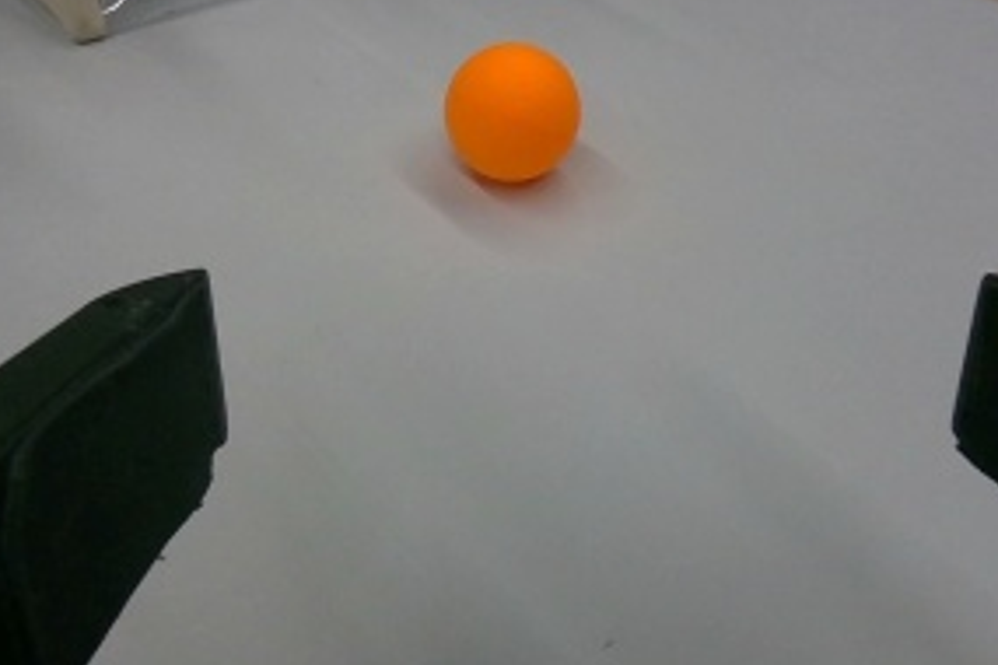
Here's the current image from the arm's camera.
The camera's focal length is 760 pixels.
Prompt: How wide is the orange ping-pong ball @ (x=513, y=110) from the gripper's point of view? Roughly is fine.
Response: Roughly 4 centimeters

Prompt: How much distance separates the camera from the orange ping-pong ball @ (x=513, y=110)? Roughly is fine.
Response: Roughly 21 centimeters

